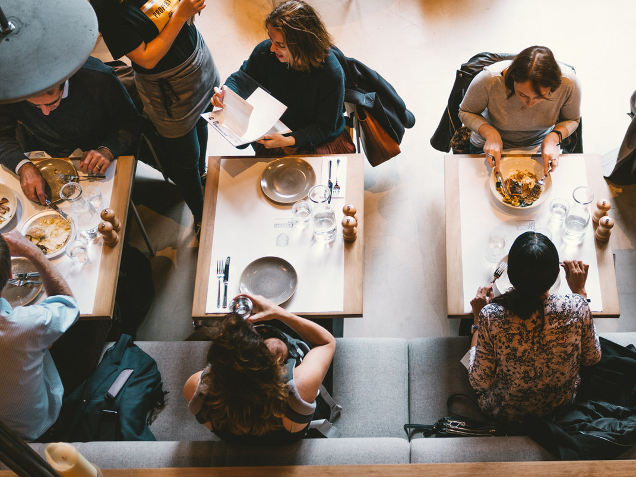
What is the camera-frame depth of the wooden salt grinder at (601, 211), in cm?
266.2
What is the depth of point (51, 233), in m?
2.713
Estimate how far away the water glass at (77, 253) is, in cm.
268.2
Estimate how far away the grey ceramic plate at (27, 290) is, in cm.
256.1
